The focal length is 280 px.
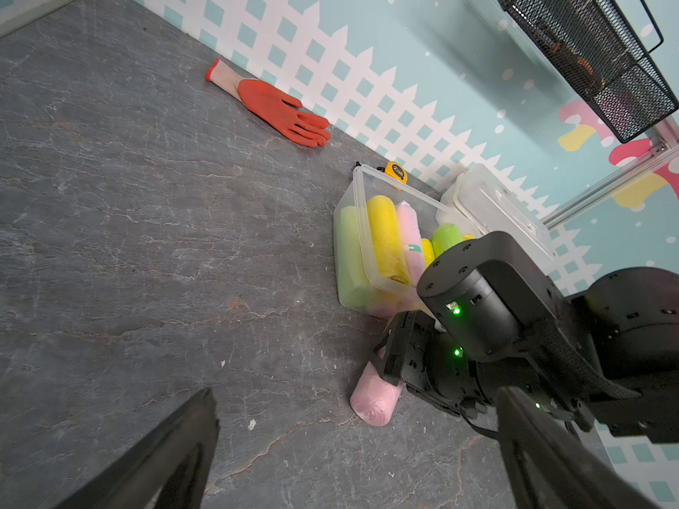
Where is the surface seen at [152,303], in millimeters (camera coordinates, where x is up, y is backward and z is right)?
(-43, -275, -173)

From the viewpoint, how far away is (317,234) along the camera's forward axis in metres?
0.435

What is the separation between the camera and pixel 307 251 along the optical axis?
408 millimetres

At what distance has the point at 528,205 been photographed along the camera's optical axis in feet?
2.816

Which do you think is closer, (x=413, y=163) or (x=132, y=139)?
(x=132, y=139)

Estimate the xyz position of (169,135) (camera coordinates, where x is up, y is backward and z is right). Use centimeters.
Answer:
(14.6, -37.9, -22.1)

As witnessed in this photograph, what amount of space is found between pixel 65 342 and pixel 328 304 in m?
0.248

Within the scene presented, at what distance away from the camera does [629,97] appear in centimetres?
47.8

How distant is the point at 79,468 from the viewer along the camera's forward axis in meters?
0.204

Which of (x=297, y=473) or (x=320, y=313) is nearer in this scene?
(x=297, y=473)

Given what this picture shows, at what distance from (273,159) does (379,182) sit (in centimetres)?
17.5

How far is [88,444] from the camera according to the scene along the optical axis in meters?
0.212

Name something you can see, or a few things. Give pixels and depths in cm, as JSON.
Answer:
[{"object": "pink trash-bag roll", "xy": [371, 395], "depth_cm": 30.3}]

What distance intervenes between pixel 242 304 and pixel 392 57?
537 millimetres

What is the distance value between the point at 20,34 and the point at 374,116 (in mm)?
552

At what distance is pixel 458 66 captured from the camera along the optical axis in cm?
57.5

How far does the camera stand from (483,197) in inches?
23.31

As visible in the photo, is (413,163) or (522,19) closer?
(522,19)
